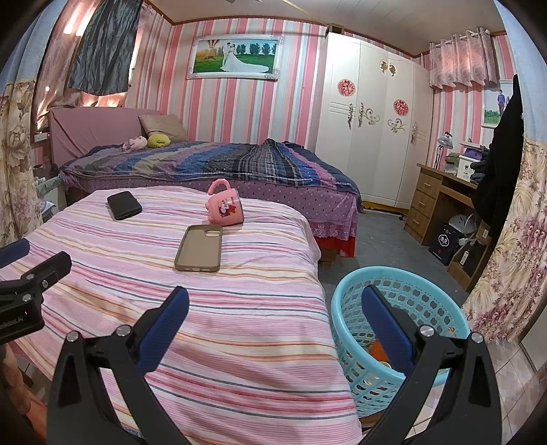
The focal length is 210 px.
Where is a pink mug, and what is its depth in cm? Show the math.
Location: (223, 206)
Opposite edges: (205, 207), (239, 198)
Apparent size = √((239 - 205)² + (207 - 198)²) = 35 px
Real size ≈ 7.6 cm
Depth = focal length · real size / apparent size = 210 · 7.6 / 35 = 45.6 cm
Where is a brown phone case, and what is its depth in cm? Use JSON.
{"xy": [198, 254], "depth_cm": 34.4}
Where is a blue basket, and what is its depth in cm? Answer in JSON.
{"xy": [375, 383], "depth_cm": 17.7}
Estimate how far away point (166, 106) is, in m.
2.528
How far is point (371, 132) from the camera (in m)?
2.132
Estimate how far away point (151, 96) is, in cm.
228.6
